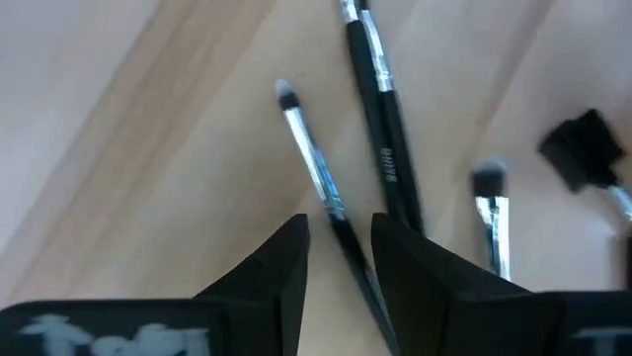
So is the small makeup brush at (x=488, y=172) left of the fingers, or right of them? right
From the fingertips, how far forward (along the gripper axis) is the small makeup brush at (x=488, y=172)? 1.2 cm
